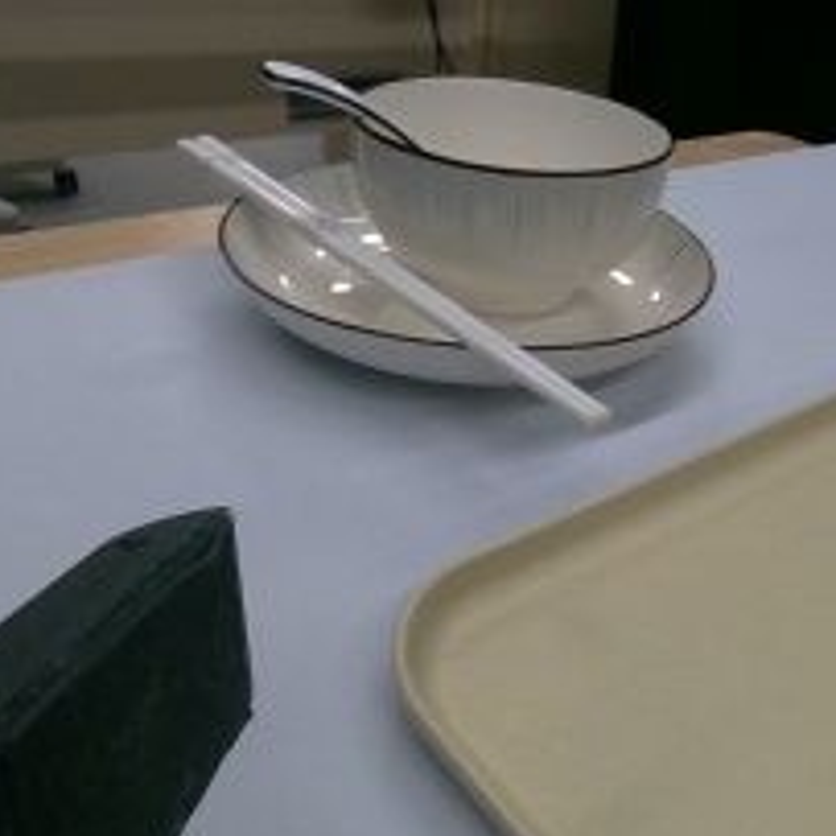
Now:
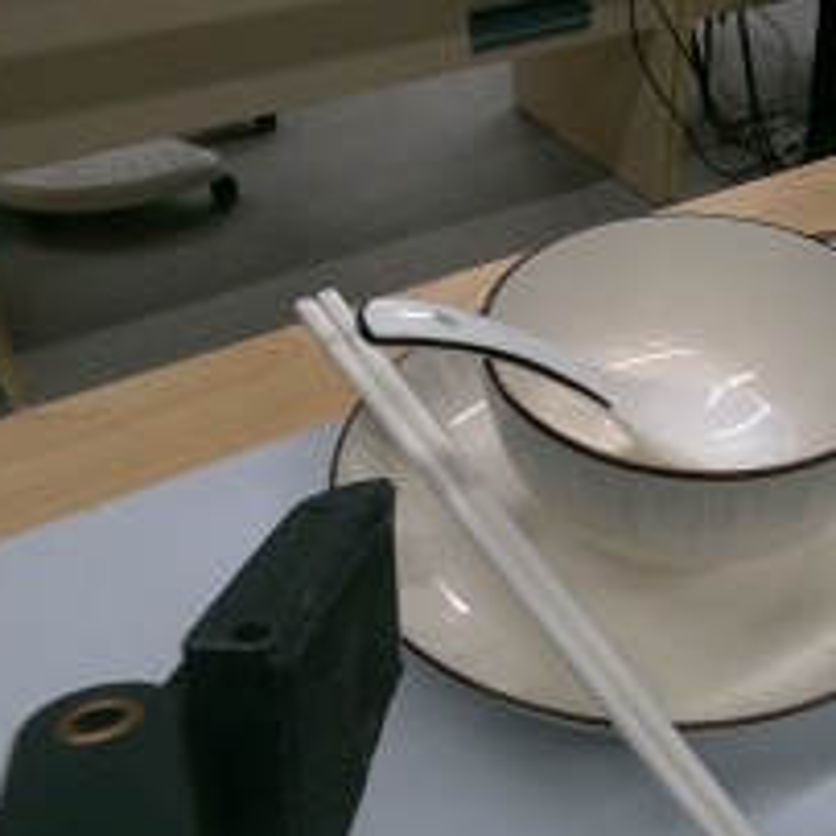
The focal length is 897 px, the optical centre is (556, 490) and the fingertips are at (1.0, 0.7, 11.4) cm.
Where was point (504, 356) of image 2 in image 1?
[371, 112]
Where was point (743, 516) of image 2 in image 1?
[551, 217]
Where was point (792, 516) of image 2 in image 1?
[585, 231]
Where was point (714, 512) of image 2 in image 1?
[530, 210]
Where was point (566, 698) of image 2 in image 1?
[421, 331]
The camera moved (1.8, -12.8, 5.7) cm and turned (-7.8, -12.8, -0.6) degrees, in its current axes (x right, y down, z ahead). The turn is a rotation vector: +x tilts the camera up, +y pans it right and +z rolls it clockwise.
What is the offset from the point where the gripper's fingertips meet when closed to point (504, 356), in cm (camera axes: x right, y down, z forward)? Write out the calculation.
In image 1: (371, 112)
Lens distortion: small
With the camera's turn undone = (371, 112) rotated by (7.8, 12.8, 0.6) degrees = (573, -33)
Shift in y = -33 - 356 = -389 px
Pixels from centre = -33 - 490 = -523 px
Depth = (focal length × move down - pixels from centre × move ahead) / shift = (897 × (-12.8) - (-523) × 5.7) / (-389) = (-11481.6 - (-2981.1)) / (-389) = -8500.5 / (-389) = 21.9 cm
Right of the camera = (x - centre x) × depth / focal length = (504 - 556) × 21.9 / 897 = -1.3 cm
Down from the camera = (y - centre y) × depth / focal length = (356 - 490) × 21.9 / 897 = -3.3 cm
From the fingertips = (right, down, depth) - fingertips = (-1.3, -3.3, 21.9) - (1.0, 0.7, 11.4) = (-2.3, -4.0, 10.5) cm
Between the fingers? no
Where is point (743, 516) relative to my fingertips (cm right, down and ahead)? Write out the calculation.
In image 1: (551, 217)
Lens distortion: small
With the camera's turn undone = (551, 217) rotated by (7.8, 12.8, 0.6) degrees = (764, 68)
Shift in y = 68 - 516 = -448 px
Pixels from centre = 68 - 490 = -422 px
Depth = (focal length × move down - pixels from centre × move ahead) / shift = (897 × (-12.8) - (-422) × 5.7) / (-448) = (-11481.6 - (-2405.4)) / (-448) = -9076.2 / (-448) = 20.3 cm
Right of the camera = (x - centre x) × depth / focal length = (743 - 556) × 20.3 / 897 = 4.2 cm
Down from the camera = (y - centre y) × depth / focal length = (516 - 490) × 20.3 / 897 = 0.6 cm
From the fingertips = (right, down, depth) - fingertips = (4.2, 0.6, 20.3) - (1.0, 0.7, 11.4) = (3.2, -0.1, 8.9) cm
Between the fingers? no
